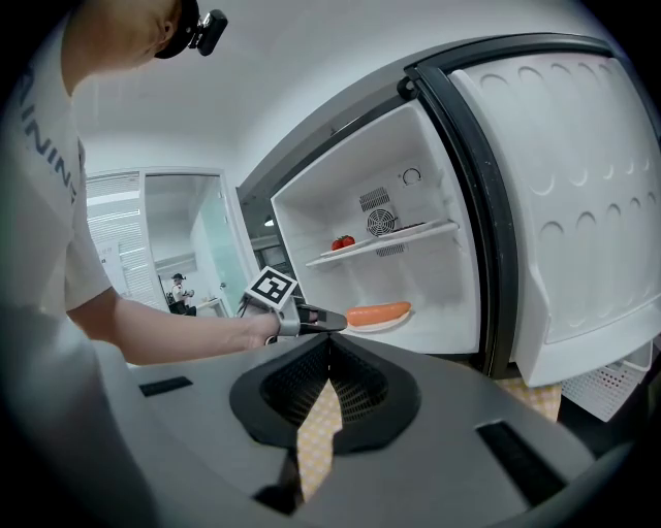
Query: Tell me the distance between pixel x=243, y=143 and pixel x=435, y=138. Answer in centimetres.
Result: It comes to 216.4 cm.
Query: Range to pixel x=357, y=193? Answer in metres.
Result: Pixel x=357, y=193 sits about 0.436 m away.
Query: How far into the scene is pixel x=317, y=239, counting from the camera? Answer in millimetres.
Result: That's 456 mm.
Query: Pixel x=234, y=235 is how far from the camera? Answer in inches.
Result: Looks like 60.1 in.
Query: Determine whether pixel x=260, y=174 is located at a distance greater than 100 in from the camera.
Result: No.
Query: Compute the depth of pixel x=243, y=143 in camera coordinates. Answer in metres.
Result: About 1.455 m.
